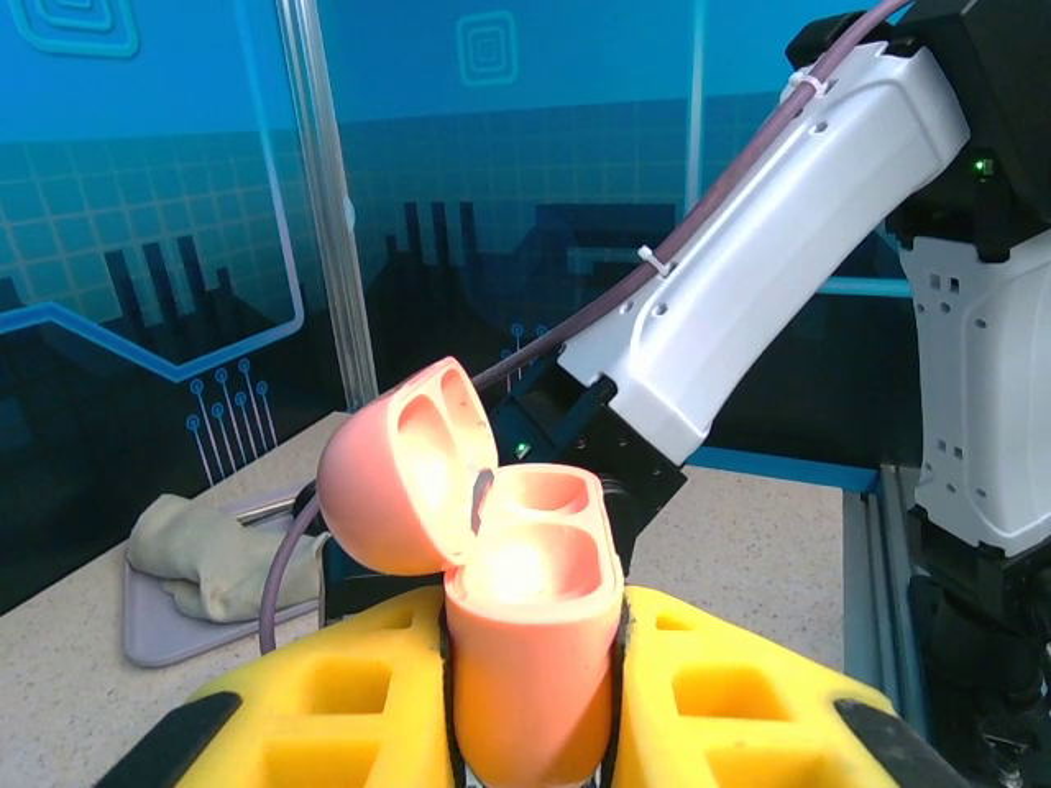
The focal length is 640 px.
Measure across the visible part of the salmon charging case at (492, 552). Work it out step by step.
Physical size ≈ 4.8 cm
Edge pixels: (395, 389), (606, 744)
Apparent size = sqrt((606 - 395)^2 + (744 - 389)^2) = 413 px
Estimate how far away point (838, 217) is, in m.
0.252
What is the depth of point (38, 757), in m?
0.444
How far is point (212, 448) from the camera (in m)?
0.786
